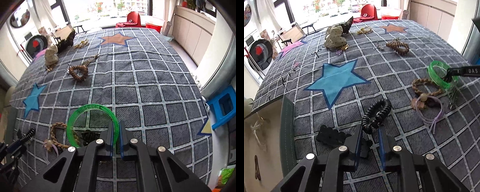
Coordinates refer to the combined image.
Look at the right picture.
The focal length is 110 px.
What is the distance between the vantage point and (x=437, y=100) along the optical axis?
0.147m

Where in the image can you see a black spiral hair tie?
(378,114)

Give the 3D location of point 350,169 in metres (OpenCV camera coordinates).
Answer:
(-0.009, 0.049, 0.060)

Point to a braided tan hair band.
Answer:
(423, 86)

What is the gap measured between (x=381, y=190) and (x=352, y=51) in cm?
30.4

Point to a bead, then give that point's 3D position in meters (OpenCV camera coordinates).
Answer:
(423, 97), at (0.099, 0.002, 0.152)

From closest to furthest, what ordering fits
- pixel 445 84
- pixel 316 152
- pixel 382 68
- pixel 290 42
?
pixel 316 152, pixel 445 84, pixel 382 68, pixel 290 42

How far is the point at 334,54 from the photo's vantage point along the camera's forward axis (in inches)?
10.87

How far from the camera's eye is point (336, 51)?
281mm

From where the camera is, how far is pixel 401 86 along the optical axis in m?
0.184

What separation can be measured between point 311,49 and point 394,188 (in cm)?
42.8

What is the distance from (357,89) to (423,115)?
0.394 feet

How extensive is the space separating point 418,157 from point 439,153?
3.57 inches

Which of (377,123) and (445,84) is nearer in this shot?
(377,123)

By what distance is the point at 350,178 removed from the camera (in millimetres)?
107

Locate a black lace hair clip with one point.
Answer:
(333,135)

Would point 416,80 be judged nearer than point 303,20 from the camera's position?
Yes

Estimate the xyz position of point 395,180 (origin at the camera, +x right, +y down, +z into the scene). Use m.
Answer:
(0.040, 0.105, 0.099)

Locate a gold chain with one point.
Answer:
(364, 30)

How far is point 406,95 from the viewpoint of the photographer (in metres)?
0.171

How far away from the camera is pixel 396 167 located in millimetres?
57

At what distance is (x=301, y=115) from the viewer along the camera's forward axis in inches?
6.73

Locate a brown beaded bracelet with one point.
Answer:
(398, 46)
